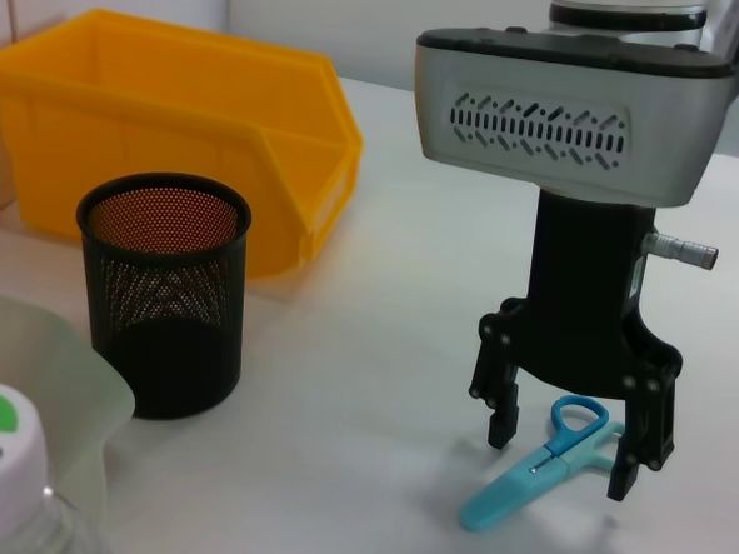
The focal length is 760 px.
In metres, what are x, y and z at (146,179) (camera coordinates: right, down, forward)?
(-0.117, -0.052, 0.401)

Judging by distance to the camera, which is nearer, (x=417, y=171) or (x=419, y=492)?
(x=419, y=492)

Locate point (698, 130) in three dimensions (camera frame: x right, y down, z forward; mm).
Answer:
(102, -45, 241)

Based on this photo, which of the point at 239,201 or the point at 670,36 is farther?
the point at 239,201

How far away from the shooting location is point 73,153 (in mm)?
478

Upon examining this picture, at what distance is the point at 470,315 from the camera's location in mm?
511

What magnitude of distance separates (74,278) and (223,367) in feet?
0.499

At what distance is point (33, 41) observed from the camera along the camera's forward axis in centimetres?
50.0

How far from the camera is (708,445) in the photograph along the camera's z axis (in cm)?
43.5

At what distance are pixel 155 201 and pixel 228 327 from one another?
81 millimetres

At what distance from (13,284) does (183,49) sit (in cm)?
20.8

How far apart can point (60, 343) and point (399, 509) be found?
18.2 cm

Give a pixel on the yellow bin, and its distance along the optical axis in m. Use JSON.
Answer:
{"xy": [161, 130], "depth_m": 0.450}

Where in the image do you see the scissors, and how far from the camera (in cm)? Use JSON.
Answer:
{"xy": [538, 465], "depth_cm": 39.6}

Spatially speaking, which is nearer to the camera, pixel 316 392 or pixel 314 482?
pixel 314 482

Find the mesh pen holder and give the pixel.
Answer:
[163,294]

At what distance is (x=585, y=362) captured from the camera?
33.4 centimetres

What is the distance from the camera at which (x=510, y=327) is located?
352 mm

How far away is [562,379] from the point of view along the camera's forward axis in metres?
0.345

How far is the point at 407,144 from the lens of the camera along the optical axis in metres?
0.730
